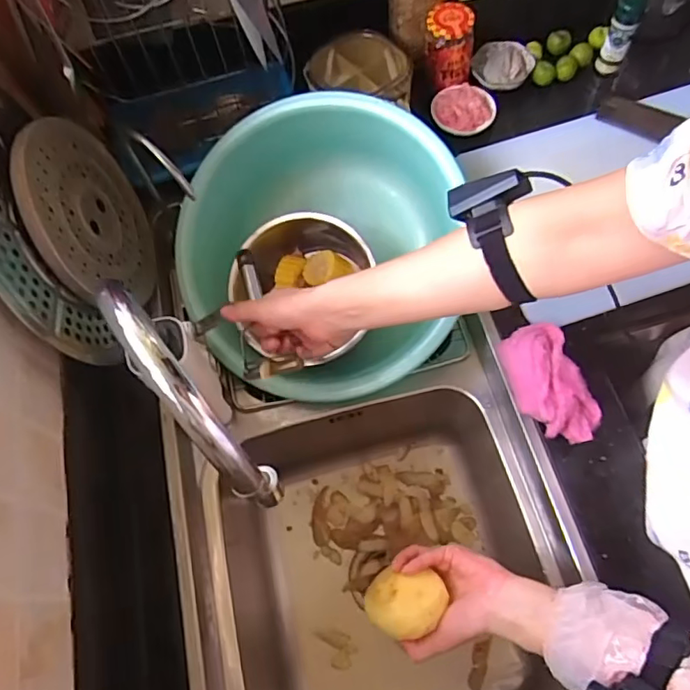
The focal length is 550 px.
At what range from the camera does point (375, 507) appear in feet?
2.70

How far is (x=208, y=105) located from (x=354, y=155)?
25.0 centimetres

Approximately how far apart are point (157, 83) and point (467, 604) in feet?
2.64

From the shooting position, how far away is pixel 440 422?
0.84 meters

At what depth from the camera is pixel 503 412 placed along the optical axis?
2.146 feet

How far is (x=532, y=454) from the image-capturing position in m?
0.63

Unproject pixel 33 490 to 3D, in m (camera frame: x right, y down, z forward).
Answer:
(-0.272, 0.128, 0.495)

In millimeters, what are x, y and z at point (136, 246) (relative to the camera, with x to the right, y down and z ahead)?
(-269, -128, 728)

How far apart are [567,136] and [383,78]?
28.4cm

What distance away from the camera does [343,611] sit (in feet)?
2.53

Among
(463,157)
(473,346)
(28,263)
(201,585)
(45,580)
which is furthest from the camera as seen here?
(463,157)

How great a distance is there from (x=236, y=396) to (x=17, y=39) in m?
0.46

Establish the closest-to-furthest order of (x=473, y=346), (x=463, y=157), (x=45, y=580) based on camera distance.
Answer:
(x=45, y=580) → (x=473, y=346) → (x=463, y=157)

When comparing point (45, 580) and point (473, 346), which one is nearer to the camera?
point (45, 580)

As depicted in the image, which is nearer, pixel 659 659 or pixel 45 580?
pixel 659 659

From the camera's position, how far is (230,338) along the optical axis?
66.7 cm

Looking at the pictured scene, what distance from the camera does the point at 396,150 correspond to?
28.68 inches

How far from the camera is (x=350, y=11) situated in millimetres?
845

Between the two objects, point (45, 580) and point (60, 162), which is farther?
point (60, 162)

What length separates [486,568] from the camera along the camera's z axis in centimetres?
52.3

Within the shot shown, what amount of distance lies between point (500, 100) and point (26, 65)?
2.096 feet

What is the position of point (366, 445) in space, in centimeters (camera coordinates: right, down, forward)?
(3.3, 15.4, 84.0)

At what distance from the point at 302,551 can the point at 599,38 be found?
91.1 cm
